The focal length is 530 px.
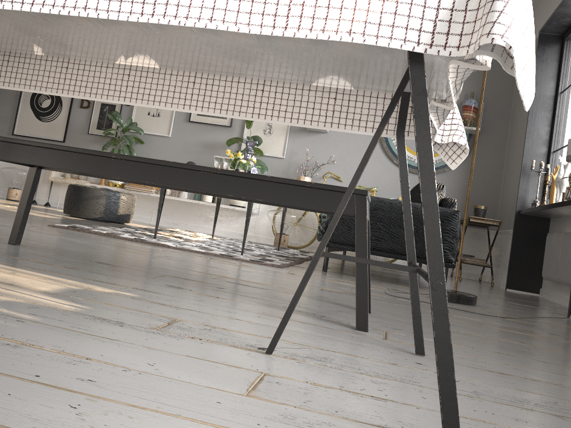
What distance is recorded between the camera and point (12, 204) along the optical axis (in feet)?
20.2

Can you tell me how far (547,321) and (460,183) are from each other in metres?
3.52

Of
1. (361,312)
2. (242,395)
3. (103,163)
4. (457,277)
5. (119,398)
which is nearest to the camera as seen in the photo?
(119,398)

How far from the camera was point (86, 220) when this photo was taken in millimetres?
5333

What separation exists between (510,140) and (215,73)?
17.1ft

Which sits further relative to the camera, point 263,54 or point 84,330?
point 263,54

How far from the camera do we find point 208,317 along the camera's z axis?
1556 millimetres

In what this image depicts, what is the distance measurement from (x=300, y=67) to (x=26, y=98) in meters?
7.01

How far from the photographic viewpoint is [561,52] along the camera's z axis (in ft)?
17.2

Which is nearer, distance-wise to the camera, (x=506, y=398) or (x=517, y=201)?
(x=506, y=398)

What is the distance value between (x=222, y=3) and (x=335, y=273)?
126 inches

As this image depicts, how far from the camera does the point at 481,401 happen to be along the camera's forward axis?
116 centimetres

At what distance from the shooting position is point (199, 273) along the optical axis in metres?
2.57

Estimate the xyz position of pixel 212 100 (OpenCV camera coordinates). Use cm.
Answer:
(-24, -37, 172)

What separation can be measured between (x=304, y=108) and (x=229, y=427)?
1.09 m

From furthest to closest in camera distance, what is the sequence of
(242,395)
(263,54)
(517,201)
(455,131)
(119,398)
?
1. (517,201)
2. (455,131)
3. (263,54)
4. (242,395)
5. (119,398)

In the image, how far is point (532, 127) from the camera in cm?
525

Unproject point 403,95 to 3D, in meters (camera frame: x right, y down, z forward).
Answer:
(0.35, -0.35, 1.56)

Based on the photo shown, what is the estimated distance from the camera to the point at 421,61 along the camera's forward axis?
0.85 metres

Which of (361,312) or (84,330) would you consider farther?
(361,312)

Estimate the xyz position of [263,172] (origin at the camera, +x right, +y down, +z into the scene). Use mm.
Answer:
(-263, -504, 6432)

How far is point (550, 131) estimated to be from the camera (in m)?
5.22

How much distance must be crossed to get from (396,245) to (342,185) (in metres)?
2.87
